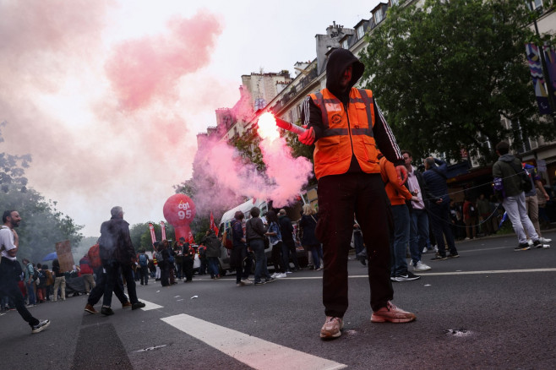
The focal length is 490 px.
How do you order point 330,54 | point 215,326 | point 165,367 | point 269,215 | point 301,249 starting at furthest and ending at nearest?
point 301,249
point 269,215
point 215,326
point 330,54
point 165,367

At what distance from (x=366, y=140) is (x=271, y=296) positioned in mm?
4336

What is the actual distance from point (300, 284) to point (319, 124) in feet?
18.7

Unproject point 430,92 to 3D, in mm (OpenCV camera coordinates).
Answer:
(6643, -4030, 21297)

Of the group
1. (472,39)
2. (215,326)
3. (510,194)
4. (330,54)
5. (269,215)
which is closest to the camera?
(330,54)

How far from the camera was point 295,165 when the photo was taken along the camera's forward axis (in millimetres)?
26422

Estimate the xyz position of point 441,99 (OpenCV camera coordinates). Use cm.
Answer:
(699, -367, 2091)

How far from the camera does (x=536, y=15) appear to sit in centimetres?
1245

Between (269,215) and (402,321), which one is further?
(269,215)

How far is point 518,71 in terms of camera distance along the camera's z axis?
21.2 m

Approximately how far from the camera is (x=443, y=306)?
13.4 feet

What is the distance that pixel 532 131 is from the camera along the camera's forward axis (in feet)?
73.9

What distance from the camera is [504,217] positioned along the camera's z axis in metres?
16.8

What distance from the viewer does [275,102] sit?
166ft

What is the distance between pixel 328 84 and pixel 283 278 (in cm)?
854

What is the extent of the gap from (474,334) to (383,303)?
0.87m

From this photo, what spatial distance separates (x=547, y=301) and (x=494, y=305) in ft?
1.20

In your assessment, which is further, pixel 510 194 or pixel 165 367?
pixel 510 194

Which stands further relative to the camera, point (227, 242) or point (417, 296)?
point (227, 242)

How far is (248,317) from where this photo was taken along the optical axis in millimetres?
5301

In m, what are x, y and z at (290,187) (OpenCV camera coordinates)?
(0.48, 0.12, 19.30)

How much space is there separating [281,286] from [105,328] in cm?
363

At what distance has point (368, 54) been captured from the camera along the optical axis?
78.4 ft
